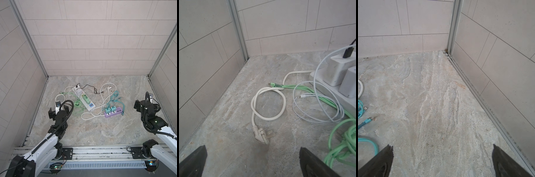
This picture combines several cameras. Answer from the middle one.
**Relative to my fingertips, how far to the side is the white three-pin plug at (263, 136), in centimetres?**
2.2 centimetres right or so.

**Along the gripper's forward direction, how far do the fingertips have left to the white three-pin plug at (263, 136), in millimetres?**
That'd be 77 millimetres.

